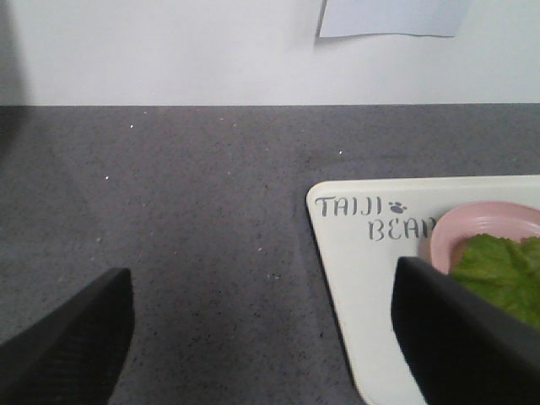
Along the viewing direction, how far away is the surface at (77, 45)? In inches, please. 21.5 inches.
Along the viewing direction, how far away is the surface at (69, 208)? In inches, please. 18.2 inches.
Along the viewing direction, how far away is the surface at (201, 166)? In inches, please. 20.8 inches.
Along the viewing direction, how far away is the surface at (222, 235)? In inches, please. 17.6 inches.
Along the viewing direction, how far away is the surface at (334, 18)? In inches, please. 21.3 inches.
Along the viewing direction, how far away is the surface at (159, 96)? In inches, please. 24.1 inches.
